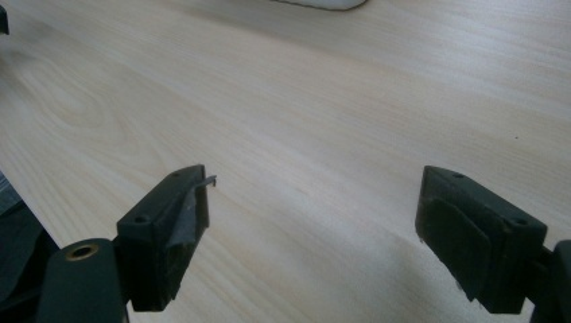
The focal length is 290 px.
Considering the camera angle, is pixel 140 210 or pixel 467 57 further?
pixel 467 57

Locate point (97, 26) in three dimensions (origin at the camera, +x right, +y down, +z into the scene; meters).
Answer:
(-0.176, -0.129, 0.273)

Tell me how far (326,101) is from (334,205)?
6.5 centimetres

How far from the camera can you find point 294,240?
0.131 m

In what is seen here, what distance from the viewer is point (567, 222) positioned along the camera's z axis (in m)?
0.114

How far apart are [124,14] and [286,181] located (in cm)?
24.9

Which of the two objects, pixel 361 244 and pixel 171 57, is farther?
pixel 171 57

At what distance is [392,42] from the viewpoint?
7.28 inches

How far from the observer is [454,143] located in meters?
0.141

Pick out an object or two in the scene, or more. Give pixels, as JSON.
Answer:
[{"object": "holder", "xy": [323, 3]}]

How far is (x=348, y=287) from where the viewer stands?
0.117 meters

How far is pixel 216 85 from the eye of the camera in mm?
196

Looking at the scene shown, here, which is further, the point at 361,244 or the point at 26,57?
the point at 26,57

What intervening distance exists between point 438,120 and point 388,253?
0.075m

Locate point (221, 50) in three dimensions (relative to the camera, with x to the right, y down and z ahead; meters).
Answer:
(-0.046, -0.083, 0.215)

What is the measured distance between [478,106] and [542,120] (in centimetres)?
2.7

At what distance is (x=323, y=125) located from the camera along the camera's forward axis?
0.161 m

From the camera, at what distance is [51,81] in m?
0.242
